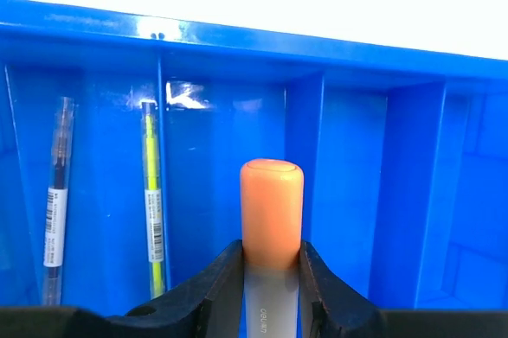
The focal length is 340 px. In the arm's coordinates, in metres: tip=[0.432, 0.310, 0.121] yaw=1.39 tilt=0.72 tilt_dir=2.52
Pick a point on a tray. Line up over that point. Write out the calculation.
Tray: at (260, 42)
Spot straight below the gripper: (271, 248)
Offset right in the picture: about 0.000 m
Offset up in the picture: about 0.086 m
Picture right, in the arm's axes = (cos(yaw), sin(yaw)) = (cos(1.39), sin(1.39)) = (0.180, 0.984)
Picture up, in the arm's axes = (-sin(yaw), cos(yaw)) = (-0.984, 0.180)
Move = offset right * picture right + offset up * picture up = 0.000 * (0.180, 0.984) + 0.086 * (-0.984, 0.180) = (-0.085, 0.015) m
Target = tip + move = (0.432, 0.310) + (-0.085, 0.015) = (0.347, 0.325) m
Distance to move = sqrt((-0.085)^2 + 0.015^2) = 0.086 m
Lined up before the move (within 0.02 m)? 0.086 >= 0.02, so no
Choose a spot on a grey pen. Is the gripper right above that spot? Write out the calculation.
Grey pen: at (55, 216)
Spot straight below the gripper: (271, 248)
Offset right in the picture: about -0.104 m
Offset up in the picture: about 0.000 m
Picture right, in the arm's axes = (cos(yaw), sin(yaw)) = (cos(1.39), sin(1.39)) = (0.180, 0.984)
Picture up, in the arm's axes = (-sin(yaw), cos(yaw)) = (-0.984, 0.180)
Move = offset right * picture right + offset up * picture up = -0.104 * (0.180, 0.984) + 0.000 * (-0.984, 0.180) = (-0.019, -0.102) m
Target = tip + move = (0.432, 0.310) + (-0.019, -0.102) = (0.413, 0.208) m
Distance to move = sqrt((-0.019)^2 + (-0.102)^2) = 0.104 m
Lined up (within 0.02 m)? 0.104 >= 0.02, so no
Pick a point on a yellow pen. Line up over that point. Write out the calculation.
Yellow pen: at (152, 207)
Spot straight below the gripper: (271, 248)
Offset right in the picture: about -0.049 m
Offset up in the picture: about 0.002 m
Picture right, in the arm's axes = (cos(yaw), sin(yaw)) = (cos(1.39), sin(1.39)) = (0.180, 0.984)
Picture up, in the arm's axes = (-sin(yaw), cos(yaw)) = (-0.984, 0.180)
Move = offset right * picture right + offset up * picture up = -0.049 * (0.180, 0.984) + 0.002 * (-0.984, 0.180) = (-0.011, -0.048) m
Target = tip + move = (0.432, 0.310) + (-0.011, -0.048) = (0.421, 0.262) m
Distance to move = sqrt((-0.011)^2 + (-0.048)^2) = 0.049 m
Lined up before the move (within 0.02 m)? 0.049 >= 0.02, so no
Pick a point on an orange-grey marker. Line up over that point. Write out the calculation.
Orange-grey marker: at (271, 198)
Spot straight below the gripper: (271, 248)
Offset right in the picture: about -0.006 m
Offset up in the picture: about 0.027 m
Picture right, in the arm's axes = (cos(yaw), sin(yaw)) = (cos(1.39), sin(1.39)) = (0.180, 0.984)
Picture up, in the arm's axes = (-sin(yaw), cos(yaw)) = (-0.984, 0.180)
Move = offset right * picture right + offset up * picture up = -0.006 * (0.180, 0.984) + 0.027 * (-0.984, 0.180) = (-0.028, -0.001) m
Target = tip + move = (0.432, 0.310) + (-0.028, -0.001) = (0.404, 0.309) m
Distance to move = sqrt((-0.028)^2 + (-0.001)^2) = 0.028 m
Lined up before the move (within 0.02 m)? 0.028 >= 0.02, so no
